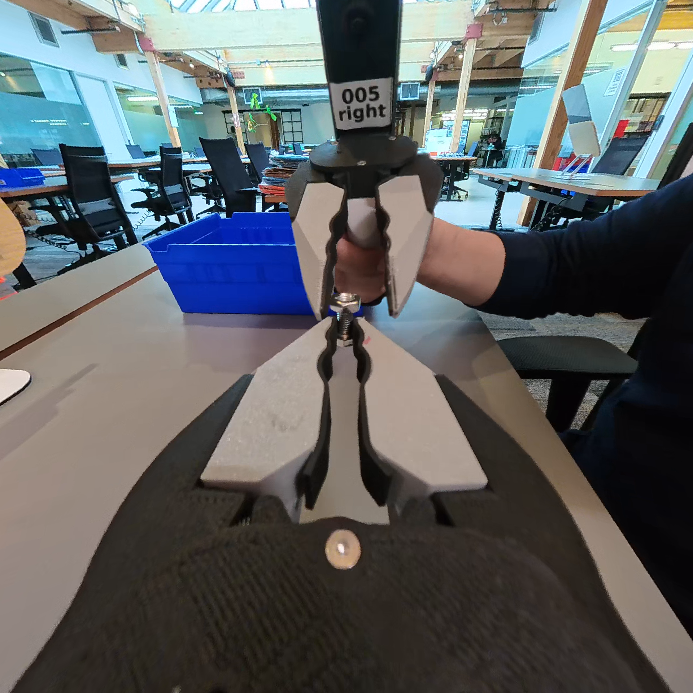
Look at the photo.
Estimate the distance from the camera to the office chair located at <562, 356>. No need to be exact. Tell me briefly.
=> Somewhere near 437 mm.
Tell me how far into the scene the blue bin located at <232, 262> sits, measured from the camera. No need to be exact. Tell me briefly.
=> 367 mm, roughly.
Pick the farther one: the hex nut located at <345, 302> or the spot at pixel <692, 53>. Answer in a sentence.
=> It's the spot at pixel <692, 53>.
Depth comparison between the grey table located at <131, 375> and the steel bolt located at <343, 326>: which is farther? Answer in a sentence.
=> It would be the grey table.
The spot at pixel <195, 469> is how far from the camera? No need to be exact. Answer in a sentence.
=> It's about 66 mm away.
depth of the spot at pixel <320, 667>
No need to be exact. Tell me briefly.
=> Roughly 38 mm.
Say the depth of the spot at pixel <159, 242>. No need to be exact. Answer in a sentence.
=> It's 386 mm away.
